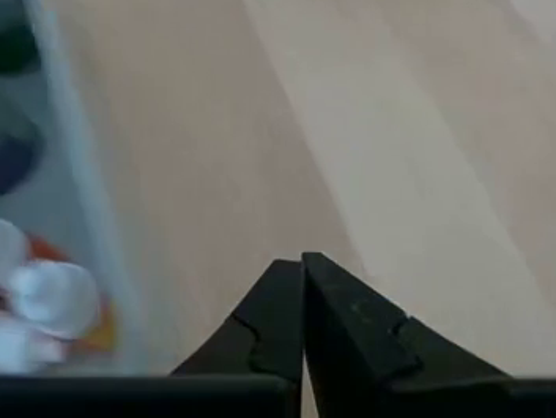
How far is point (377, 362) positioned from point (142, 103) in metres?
0.148

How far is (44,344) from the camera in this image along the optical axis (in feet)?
0.470

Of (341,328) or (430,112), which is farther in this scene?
(430,112)

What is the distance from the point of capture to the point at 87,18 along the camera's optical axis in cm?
20.0

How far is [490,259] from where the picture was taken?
16.2 centimetres

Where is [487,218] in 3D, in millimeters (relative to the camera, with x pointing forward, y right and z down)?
(167, 67, 3)

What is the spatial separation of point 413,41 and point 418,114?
3.1 cm

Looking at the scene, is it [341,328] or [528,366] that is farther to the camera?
[528,366]

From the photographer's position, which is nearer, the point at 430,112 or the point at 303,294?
the point at 303,294

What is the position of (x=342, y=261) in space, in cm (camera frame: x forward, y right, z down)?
(16.3, 2.0, 1.6)

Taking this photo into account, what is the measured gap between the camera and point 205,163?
0.176 meters

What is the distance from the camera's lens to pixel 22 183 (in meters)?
0.175

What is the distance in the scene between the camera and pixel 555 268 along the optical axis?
6.32 inches

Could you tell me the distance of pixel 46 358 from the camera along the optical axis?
14.4 cm

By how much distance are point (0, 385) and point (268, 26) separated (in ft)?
0.598

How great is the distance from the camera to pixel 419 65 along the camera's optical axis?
0.615 ft

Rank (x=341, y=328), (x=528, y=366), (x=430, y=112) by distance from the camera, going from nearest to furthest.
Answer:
(x=341, y=328)
(x=528, y=366)
(x=430, y=112)

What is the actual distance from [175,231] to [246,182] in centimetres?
2.9

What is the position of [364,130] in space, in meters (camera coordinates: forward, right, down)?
(0.179, 0.030, -0.028)

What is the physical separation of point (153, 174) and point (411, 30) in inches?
4.36

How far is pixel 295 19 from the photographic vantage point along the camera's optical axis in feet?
0.644

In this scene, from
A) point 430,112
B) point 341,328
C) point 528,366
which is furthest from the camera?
point 430,112

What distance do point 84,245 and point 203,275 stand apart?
42mm
